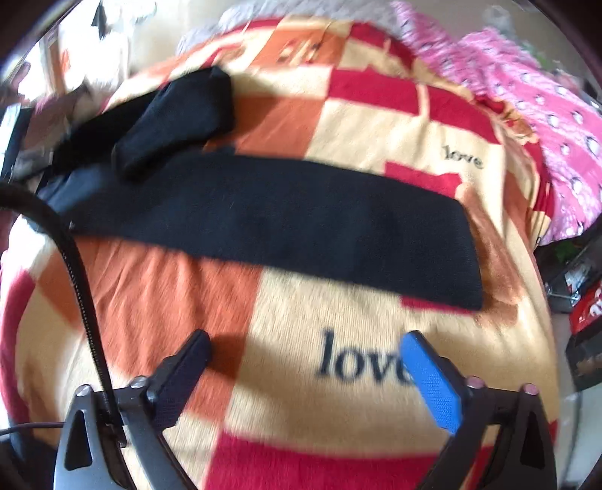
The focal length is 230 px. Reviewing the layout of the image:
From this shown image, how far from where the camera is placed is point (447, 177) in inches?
7.64

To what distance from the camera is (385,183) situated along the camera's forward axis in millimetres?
171

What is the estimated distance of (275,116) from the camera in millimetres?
236

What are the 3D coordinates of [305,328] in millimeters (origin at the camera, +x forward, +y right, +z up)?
(116, 1, -31)

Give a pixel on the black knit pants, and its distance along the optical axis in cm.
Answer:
(282, 219), 15.1 cm

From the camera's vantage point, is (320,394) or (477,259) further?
(477,259)

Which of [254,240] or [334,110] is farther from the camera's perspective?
[334,110]

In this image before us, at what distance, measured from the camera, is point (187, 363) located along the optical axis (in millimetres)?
82

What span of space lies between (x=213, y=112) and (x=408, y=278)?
10.21 inches

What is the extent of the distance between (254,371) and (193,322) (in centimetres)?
4.4

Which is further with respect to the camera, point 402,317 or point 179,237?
point 179,237

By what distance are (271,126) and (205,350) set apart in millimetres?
242

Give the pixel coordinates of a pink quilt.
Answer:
[546,113]

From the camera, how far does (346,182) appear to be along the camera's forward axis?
17.0 centimetres

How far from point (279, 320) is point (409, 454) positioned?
99mm

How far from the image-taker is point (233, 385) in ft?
0.326

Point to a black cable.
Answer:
(83, 283)

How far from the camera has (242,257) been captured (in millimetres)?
139

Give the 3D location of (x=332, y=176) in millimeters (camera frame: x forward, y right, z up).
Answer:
(173, 23, 72)

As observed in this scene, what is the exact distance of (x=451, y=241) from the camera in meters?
0.142
